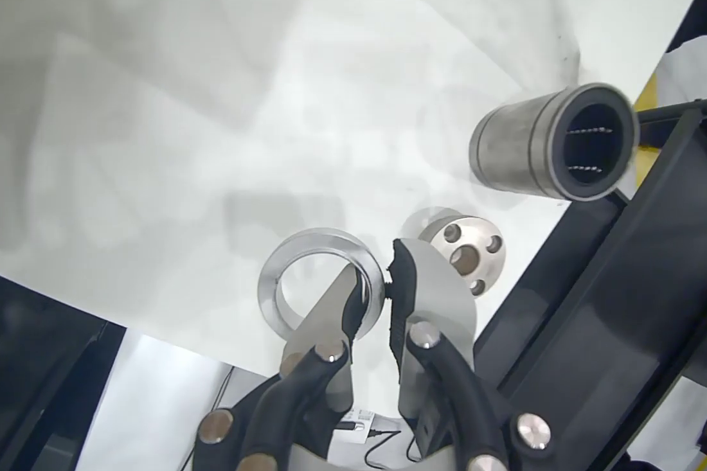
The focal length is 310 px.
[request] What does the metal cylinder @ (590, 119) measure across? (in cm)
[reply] My estimate is 4.7 cm.
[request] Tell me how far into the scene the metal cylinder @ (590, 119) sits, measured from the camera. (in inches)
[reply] The camera is 5.6 in from the metal cylinder @ (590, 119).
